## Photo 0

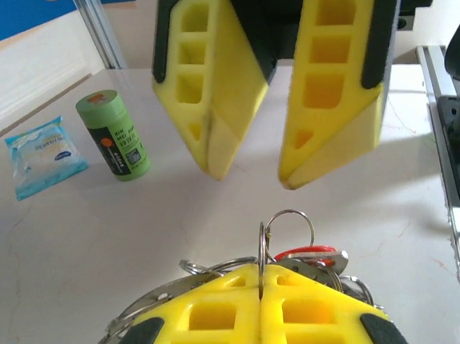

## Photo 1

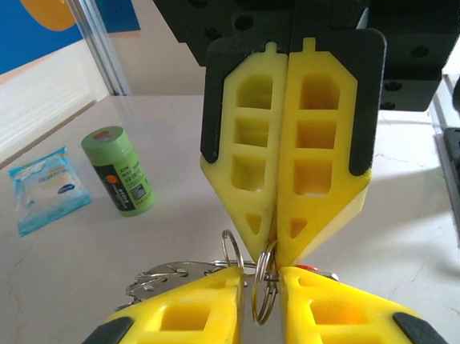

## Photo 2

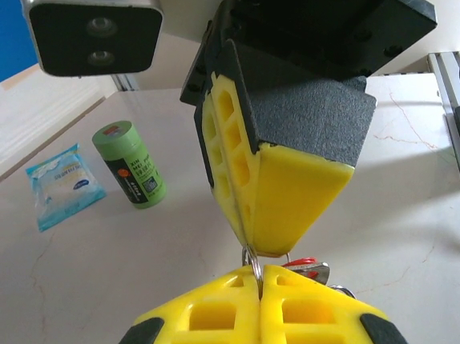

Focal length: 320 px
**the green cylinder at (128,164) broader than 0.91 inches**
Yes.

